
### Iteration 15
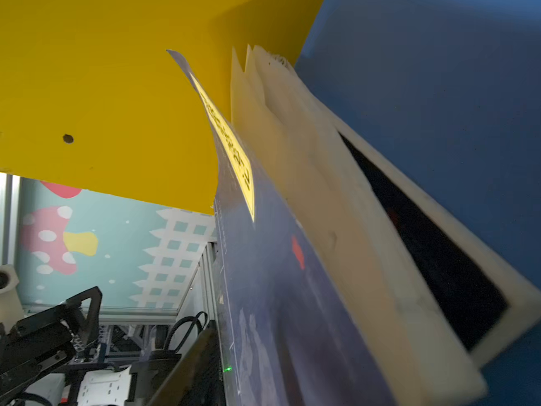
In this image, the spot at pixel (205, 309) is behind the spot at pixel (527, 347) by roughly 63cm.

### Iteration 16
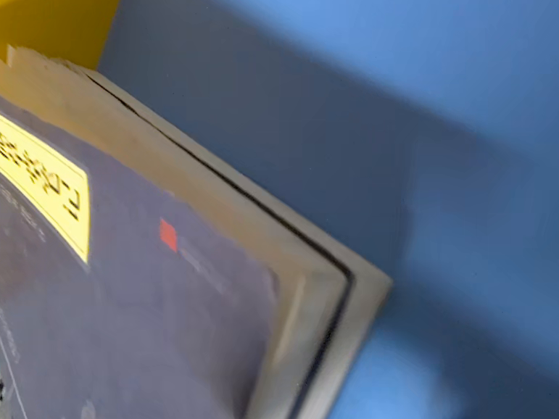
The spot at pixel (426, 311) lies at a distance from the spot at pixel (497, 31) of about 6cm.

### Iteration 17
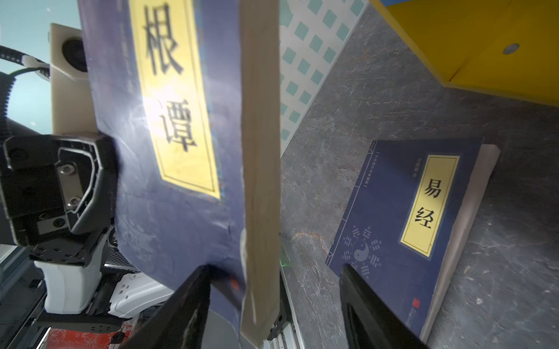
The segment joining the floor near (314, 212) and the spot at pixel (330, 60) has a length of 42cm.
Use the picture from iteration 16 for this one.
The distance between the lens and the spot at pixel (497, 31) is 10cm.
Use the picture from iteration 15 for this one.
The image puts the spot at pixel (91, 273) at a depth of 73cm.
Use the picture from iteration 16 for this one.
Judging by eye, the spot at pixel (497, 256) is 10cm from the camera.
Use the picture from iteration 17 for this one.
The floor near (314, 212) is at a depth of 35cm.
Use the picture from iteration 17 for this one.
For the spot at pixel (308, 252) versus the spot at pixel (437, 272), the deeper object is the spot at pixel (308, 252).
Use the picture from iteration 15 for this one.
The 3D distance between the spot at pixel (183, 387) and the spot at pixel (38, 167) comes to 20cm.
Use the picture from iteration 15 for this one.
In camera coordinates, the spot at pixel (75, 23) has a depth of 16cm.
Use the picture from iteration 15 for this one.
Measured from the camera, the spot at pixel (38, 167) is 20cm away.
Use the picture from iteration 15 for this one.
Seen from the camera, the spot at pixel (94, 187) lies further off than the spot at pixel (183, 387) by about 14cm.
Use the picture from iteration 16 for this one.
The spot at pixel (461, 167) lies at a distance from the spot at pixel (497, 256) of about 2cm.
